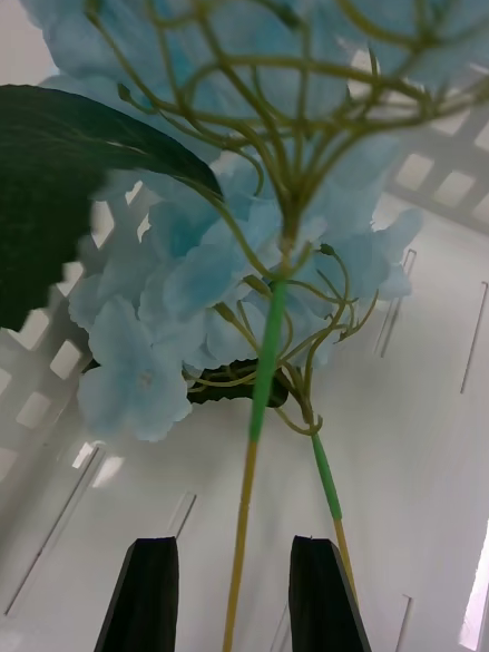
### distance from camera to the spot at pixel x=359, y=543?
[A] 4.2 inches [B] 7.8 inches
[B] 7.8 inches

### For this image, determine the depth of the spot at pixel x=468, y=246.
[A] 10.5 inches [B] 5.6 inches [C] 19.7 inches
[A] 10.5 inches

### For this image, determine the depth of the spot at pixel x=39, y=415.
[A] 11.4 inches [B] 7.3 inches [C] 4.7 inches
[B] 7.3 inches

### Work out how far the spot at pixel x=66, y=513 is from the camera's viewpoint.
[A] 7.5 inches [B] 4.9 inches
[A] 7.5 inches

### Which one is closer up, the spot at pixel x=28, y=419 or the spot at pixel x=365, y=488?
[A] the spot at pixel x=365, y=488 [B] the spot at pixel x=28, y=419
[B] the spot at pixel x=28, y=419

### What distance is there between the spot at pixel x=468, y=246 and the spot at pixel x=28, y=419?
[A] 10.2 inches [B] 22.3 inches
[A] 10.2 inches

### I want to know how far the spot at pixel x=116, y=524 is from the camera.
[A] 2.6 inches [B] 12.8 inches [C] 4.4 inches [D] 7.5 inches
[D] 7.5 inches

